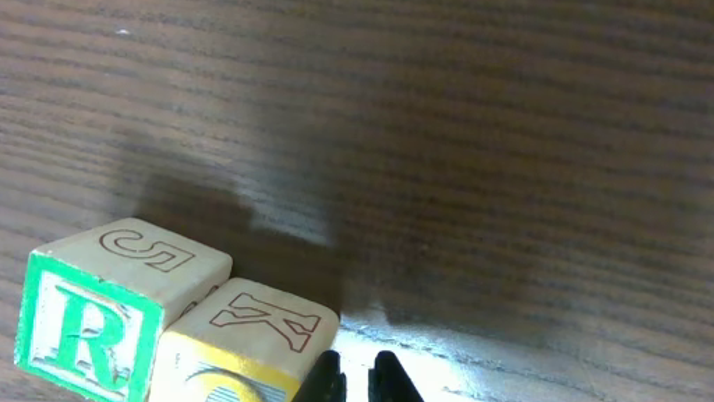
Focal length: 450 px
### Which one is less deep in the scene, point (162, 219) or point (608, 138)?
point (608, 138)

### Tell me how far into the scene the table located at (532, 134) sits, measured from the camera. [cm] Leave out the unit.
9.5

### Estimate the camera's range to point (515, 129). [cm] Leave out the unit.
9.5

